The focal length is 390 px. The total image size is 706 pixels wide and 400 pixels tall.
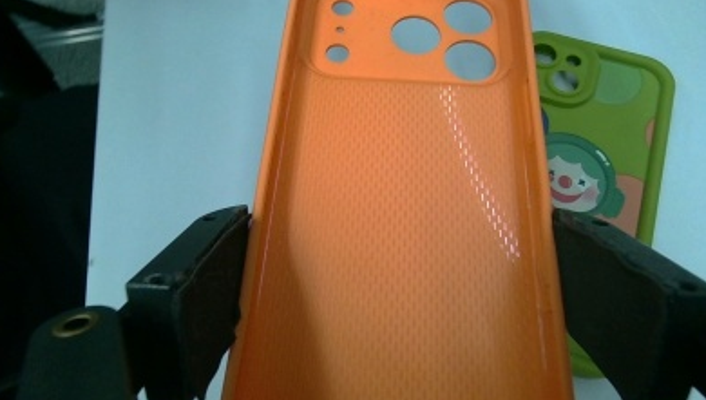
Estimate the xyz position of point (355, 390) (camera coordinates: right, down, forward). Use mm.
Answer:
(1, 39, 80)

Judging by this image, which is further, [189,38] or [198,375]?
[189,38]

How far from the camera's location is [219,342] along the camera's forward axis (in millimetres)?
73

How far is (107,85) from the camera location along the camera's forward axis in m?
0.21

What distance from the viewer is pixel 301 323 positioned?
8.5cm

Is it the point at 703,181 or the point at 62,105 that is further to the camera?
the point at 62,105

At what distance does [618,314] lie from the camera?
0.07m

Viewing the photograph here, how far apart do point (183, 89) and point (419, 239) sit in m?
0.17

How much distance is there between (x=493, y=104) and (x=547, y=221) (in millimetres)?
36

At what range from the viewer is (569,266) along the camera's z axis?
0.263ft

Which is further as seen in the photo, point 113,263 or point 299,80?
point 113,263

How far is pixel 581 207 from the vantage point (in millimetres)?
160

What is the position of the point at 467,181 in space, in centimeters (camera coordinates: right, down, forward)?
(2.9, -0.4, 9.7)

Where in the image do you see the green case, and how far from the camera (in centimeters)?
[600, 163], 16.7 centimeters

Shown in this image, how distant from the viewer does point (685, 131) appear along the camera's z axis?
0.602 feet

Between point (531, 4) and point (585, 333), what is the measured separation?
0.20 meters

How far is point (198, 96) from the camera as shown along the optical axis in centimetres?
20.2

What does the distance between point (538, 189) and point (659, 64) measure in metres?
0.15
